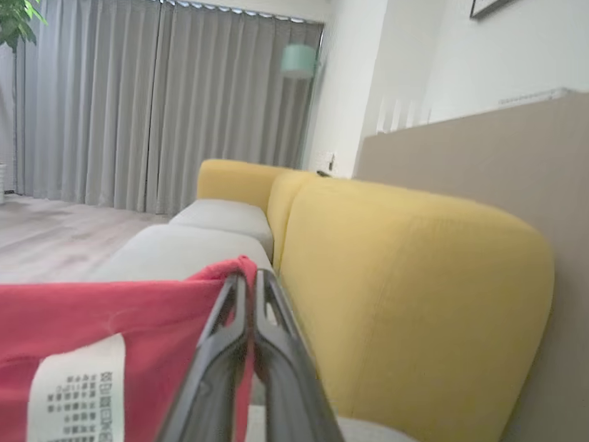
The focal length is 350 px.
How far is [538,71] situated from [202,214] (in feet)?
4.998

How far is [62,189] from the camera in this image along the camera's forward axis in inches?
133.68

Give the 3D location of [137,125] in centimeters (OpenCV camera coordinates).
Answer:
(-156.5, -95.9, 342.6)

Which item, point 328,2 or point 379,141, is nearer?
point 379,141

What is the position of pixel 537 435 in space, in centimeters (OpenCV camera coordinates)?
(39.3, 34.5, 57.6)

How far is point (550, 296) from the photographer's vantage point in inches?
22.28

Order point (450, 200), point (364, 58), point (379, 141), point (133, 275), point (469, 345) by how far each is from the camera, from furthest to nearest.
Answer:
point (364, 58)
point (379, 141)
point (133, 275)
point (450, 200)
point (469, 345)

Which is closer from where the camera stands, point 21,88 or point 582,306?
point 582,306

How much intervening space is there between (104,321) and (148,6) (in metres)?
4.013

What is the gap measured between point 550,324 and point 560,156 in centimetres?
28.7

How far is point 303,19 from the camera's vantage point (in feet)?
11.409

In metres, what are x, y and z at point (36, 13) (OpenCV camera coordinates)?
(-2.141, -1.749, 2.772)

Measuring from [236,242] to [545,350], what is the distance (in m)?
1.028

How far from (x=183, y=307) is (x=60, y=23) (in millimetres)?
4233

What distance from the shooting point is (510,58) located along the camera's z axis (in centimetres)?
126.3

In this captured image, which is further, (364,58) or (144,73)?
(144,73)

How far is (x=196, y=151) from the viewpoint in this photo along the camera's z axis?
11.605 feet

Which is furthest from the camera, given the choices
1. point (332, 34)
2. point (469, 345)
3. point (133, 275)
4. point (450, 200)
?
point (332, 34)

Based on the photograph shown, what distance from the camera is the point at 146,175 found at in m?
3.503

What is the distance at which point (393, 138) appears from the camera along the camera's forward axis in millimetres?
1427

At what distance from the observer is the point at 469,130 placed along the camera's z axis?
0.946 m

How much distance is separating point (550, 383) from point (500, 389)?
0.078 m

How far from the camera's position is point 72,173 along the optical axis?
3.394 m
